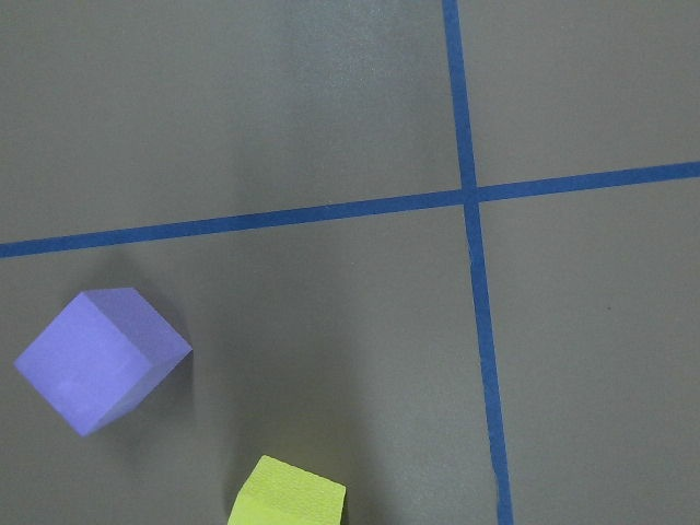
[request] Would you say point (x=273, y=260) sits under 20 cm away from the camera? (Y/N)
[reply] N
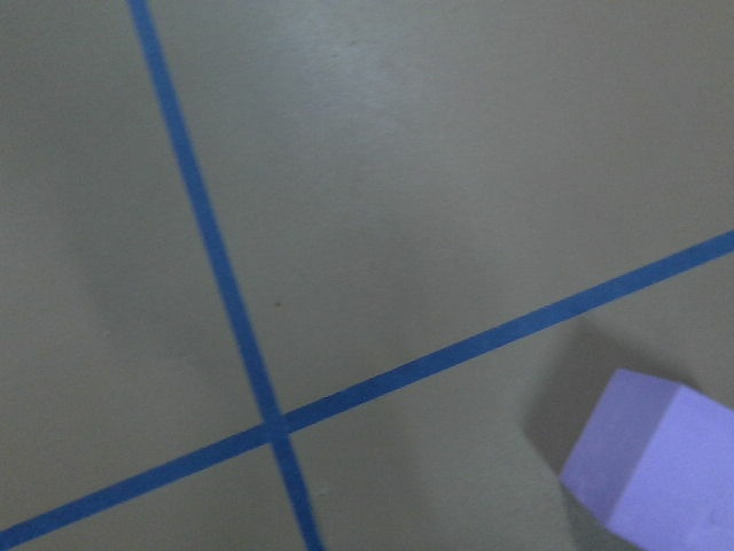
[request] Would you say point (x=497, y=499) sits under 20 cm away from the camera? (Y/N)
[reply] N
